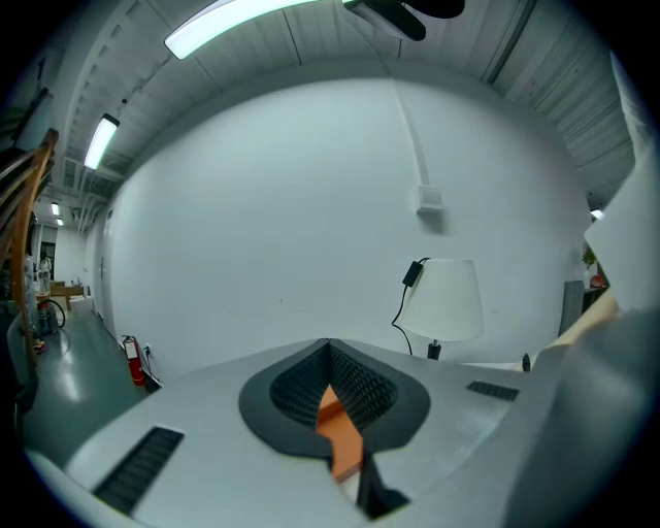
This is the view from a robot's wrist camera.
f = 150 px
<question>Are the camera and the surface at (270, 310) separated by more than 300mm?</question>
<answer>yes</answer>
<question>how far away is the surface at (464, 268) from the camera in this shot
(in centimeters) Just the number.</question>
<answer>28.4</answer>
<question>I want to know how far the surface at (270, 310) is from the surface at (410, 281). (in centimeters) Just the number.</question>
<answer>48.8</answer>
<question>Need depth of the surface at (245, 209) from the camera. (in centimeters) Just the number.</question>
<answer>59.7</answer>
